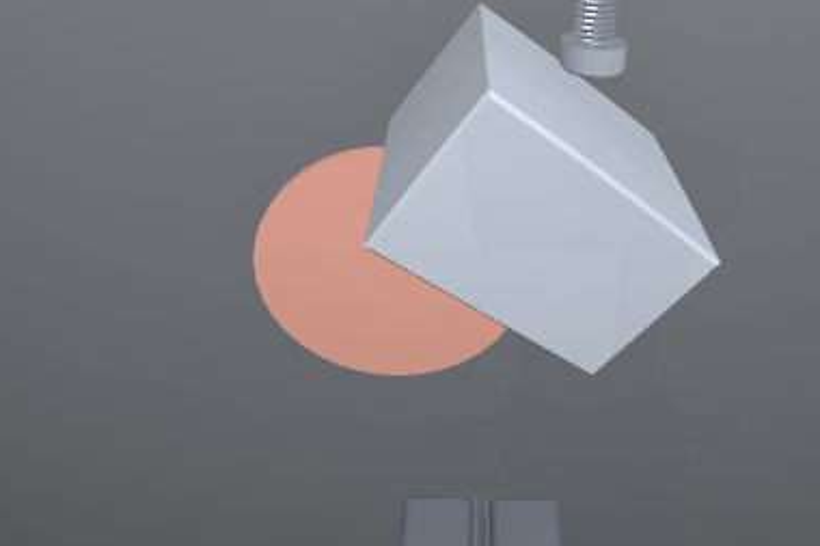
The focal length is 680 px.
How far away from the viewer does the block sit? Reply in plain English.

The distance from the camera to the block is 0.141 m.

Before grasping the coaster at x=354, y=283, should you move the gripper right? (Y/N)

N

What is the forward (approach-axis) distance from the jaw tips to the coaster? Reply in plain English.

Ignoring sideways offset, the coaster is ahead of the fingertips along the gripper's axis by 0.127 m.

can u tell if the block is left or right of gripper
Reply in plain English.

Relative to the gripper, the block is on the right.

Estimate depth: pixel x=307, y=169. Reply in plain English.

Pixel x=307, y=169 is at a depth of 0.211 m.

